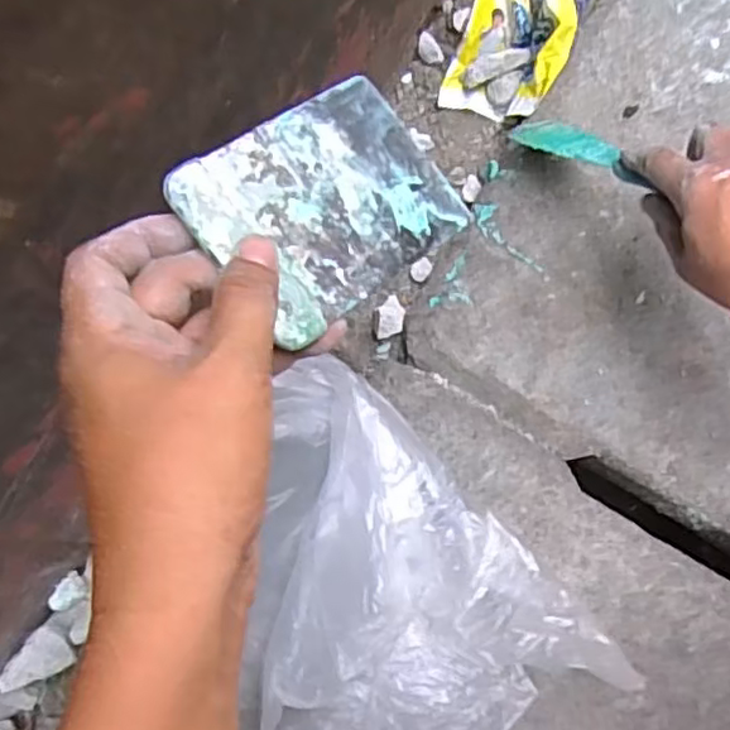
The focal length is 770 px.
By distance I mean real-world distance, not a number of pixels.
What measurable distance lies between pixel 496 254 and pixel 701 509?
0.812 feet

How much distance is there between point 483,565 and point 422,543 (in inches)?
1.65

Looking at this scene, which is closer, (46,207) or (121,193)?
(46,207)

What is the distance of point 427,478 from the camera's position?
1.756 ft

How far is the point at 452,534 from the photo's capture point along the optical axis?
1.627 ft

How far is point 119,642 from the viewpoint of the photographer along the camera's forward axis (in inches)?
8.20

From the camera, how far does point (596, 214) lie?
611 millimetres

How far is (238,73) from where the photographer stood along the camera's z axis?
14.64 inches

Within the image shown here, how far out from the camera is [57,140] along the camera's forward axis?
0.27m

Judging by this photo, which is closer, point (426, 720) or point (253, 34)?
point (253, 34)

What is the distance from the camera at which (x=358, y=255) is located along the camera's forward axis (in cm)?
30.5

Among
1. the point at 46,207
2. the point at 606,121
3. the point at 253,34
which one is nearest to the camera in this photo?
the point at 46,207

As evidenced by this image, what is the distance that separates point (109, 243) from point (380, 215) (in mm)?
106

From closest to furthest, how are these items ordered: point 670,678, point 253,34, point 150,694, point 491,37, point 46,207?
point 150,694 → point 46,207 → point 253,34 → point 670,678 → point 491,37

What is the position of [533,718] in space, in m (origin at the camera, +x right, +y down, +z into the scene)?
(0.120, 0.251, 0.548)

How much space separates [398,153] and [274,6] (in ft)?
0.36

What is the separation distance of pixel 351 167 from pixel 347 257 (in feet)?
0.13

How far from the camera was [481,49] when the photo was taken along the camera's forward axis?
69.7cm

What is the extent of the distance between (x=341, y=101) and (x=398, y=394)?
29.8cm

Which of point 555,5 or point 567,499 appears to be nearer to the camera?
point 567,499

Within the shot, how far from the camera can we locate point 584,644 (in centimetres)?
47.8

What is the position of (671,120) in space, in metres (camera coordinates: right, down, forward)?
(0.246, -0.196, 0.619)

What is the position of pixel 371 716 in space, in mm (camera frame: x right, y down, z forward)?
(5, 237, 520)
